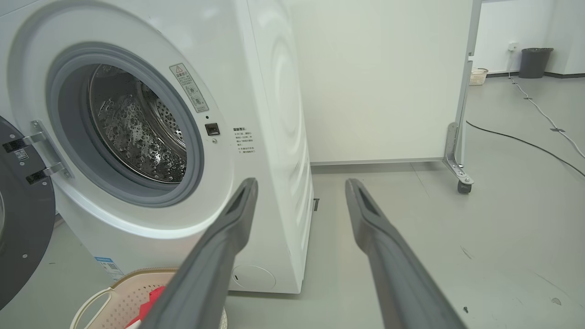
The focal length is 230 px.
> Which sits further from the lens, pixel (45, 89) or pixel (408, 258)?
Pixel (45, 89).
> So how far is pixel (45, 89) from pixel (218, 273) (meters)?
About 0.587 m.
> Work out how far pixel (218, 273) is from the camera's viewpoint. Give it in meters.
About 0.067 m.
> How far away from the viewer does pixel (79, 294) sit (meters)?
About 0.693 m.
